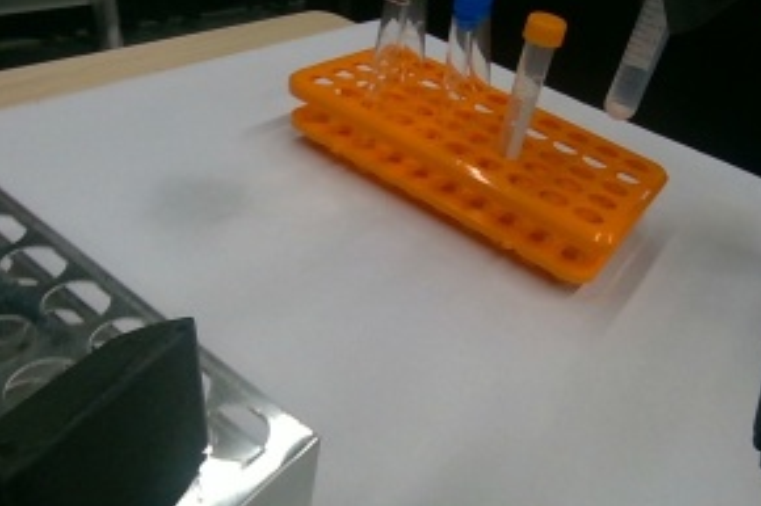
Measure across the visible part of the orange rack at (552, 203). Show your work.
Physical size ≈ 24.2 cm
Edges: (293, 73), (628, 230)
Size in the image = √((628 - 293)² + (230 - 73)²) = 370 px
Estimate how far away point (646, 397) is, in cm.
29.5
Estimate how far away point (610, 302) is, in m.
0.346
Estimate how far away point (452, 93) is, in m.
0.408
